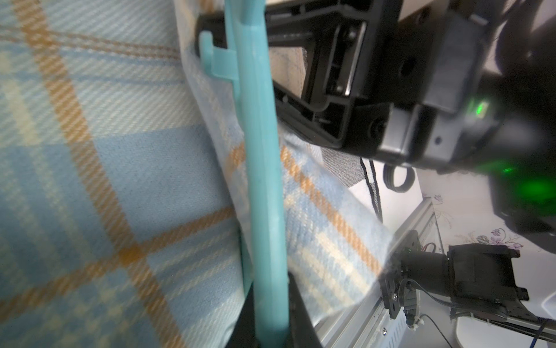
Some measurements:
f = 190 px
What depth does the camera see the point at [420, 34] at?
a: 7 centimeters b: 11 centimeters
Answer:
a
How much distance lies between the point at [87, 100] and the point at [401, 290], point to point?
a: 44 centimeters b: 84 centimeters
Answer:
a
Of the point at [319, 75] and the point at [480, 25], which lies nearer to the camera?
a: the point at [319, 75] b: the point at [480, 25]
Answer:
b
